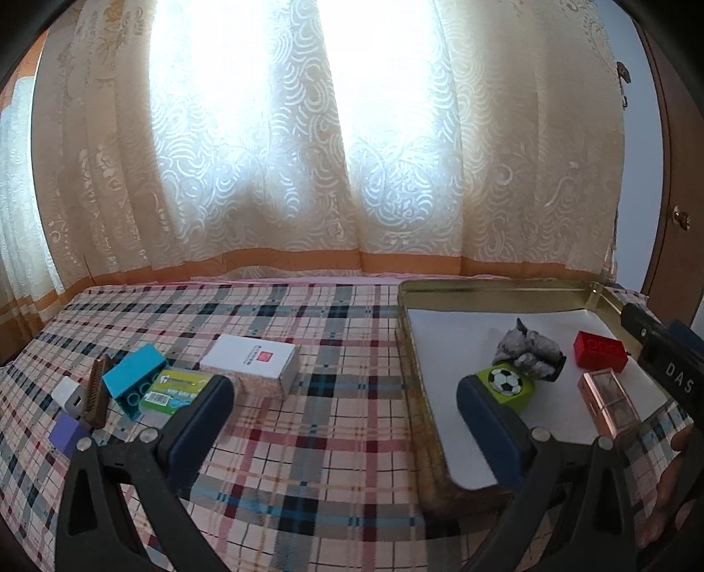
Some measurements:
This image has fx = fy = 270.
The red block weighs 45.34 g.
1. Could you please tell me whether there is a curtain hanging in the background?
Yes, there is.
2. quick q: the gold tray at column 497, row 288 under 60 cm from the cam?
Yes.
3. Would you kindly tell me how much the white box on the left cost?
I'm sorry, but the photo doesn't show what the white box cost.
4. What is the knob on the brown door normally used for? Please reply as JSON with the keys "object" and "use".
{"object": "door knob", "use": "opening and closing the door"}
5. Pixel column 209, row 356 is how far from the camera? Report lengths in centimeters. Number only.
20.5
6. Would you say the plaid counter at column 334, row 445 sits under 24 cm away from the camera?
Yes.
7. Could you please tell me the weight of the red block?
45.34 g
8. How far is the gold tray at column 497, row 288 away from the plaid counter at column 334, row 445? Report lengths in centimeters. Number only.
22.0
